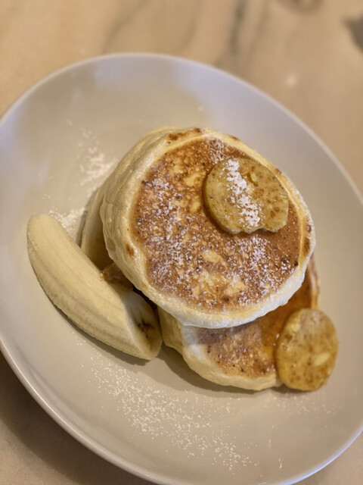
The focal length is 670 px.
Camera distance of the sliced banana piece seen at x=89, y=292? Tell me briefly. Around 0.332 m.
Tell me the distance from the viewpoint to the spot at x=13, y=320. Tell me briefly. About 0.313 m.
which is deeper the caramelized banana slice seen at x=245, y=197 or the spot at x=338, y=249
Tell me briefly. The spot at x=338, y=249 is more distant.
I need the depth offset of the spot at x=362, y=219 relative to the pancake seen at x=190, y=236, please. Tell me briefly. 0.097 m more distance.
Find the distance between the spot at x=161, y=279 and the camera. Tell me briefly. Its depth is about 0.324 m.
